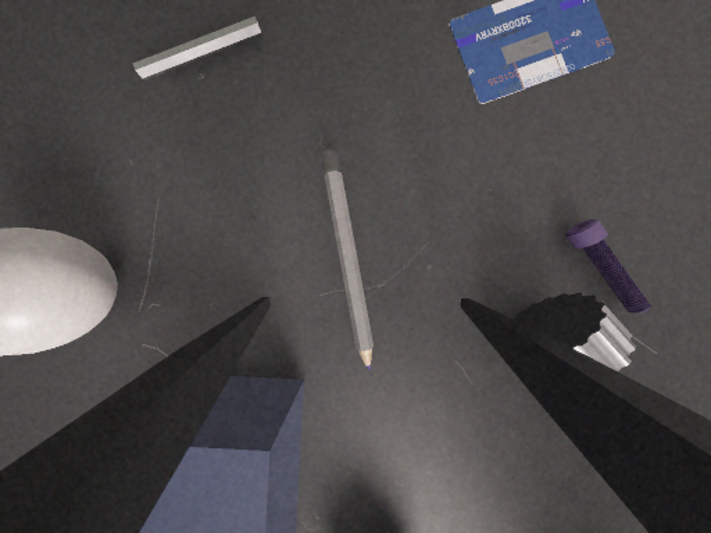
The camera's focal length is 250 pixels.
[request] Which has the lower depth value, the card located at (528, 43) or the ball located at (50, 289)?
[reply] The ball.
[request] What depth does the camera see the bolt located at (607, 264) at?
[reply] 5.3 inches.
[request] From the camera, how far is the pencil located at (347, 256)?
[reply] 5.4 inches.
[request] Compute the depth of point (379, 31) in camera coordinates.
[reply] 5.9 inches.
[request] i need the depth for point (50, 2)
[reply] 5.9 inches.
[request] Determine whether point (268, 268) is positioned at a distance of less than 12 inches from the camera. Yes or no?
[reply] Yes.
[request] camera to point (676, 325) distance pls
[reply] 5.7 inches.
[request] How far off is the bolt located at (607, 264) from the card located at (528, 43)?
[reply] 5.4 inches.
